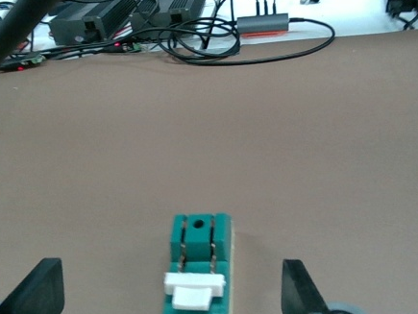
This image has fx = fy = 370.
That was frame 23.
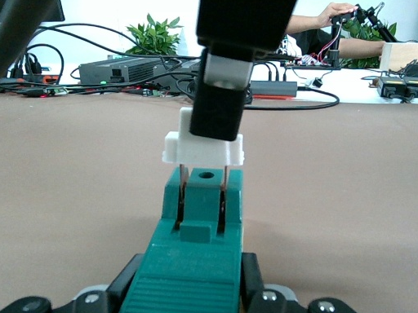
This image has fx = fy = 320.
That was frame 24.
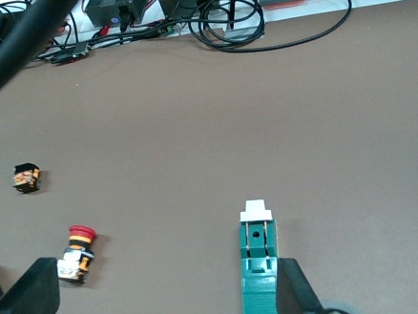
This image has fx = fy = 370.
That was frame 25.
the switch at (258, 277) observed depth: 44 centimetres
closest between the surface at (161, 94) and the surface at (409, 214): the surface at (409, 214)
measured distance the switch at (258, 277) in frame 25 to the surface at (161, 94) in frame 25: 38 centimetres
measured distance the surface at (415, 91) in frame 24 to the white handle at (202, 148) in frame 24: 67 centimetres
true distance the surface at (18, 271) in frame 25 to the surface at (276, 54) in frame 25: 55 centimetres
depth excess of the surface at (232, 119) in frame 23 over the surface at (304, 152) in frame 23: 7 centimetres
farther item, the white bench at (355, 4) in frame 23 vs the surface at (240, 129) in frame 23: the white bench at (355, 4) in frame 23
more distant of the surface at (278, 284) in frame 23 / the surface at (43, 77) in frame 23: the surface at (43, 77) in frame 23
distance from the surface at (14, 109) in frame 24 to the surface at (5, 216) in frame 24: 38 centimetres
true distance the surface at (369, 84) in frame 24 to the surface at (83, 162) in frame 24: 79 centimetres
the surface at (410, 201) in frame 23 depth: 33 centimetres
